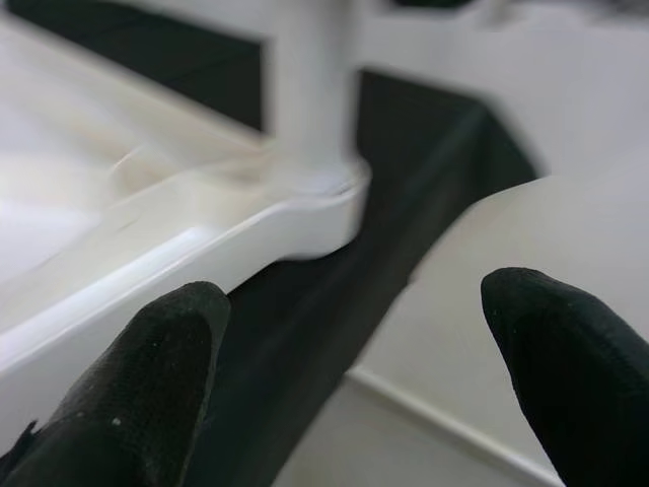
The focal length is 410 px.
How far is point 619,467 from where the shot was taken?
0.198 feet

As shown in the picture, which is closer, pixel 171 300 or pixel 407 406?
pixel 171 300

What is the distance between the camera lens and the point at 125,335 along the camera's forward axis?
7.2 cm

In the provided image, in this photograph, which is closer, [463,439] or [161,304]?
[161,304]

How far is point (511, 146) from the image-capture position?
43.9 cm

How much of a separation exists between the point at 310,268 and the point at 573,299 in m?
0.164

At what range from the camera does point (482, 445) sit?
0.860m

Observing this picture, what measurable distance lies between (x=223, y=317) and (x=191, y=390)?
0.022m

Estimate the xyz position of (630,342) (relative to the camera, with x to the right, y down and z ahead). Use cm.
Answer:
(4.7, 1.6, 6.4)

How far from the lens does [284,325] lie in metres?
0.201

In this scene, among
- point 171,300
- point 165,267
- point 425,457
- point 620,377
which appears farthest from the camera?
point 425,457

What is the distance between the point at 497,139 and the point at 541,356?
40.5cm

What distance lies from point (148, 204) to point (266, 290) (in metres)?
0.077

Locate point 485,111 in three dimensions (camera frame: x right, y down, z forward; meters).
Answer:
(0.159, -0.131, 0.413)

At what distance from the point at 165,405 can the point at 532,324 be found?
68 millimetres

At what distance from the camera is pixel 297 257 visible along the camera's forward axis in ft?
0.752

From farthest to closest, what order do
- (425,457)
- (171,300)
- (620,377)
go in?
(425,457) > (171,300) > (620,377)

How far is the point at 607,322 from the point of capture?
0.223 feet

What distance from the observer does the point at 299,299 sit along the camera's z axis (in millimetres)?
213

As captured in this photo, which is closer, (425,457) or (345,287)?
(345,287)

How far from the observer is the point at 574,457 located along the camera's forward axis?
0.228 feet

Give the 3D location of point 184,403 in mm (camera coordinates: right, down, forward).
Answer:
(-26, 29, 74)

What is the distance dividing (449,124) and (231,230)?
26.2 cm
